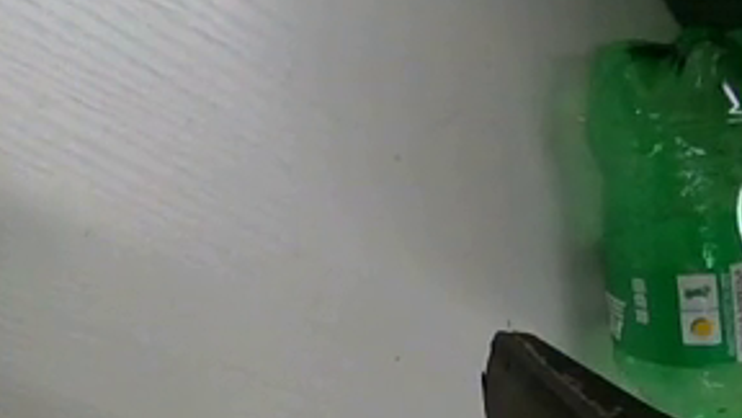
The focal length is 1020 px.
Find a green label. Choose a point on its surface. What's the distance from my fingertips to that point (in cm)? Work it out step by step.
Where the fingertips would meet: pixel (204, 351), depth ≈ 14.9 cm
Green label: pixel (691, 318), depth ≈ 30.2 cm
Forward = object depth - fingertip depth = 30.2 - 14.9 = 15.3 cm
Right of the fingertips ≈ 14.1 cm
Down from the fingertips ≈ 0.8 cm
Total distance = sqrt(forward^2 + right^2 + down^2) = sqrt(15.3^2 + 14.1^2 + 0.8^2) = 20.8 cm
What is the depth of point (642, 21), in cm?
34.1
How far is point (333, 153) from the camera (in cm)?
30.3
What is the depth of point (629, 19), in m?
0.339
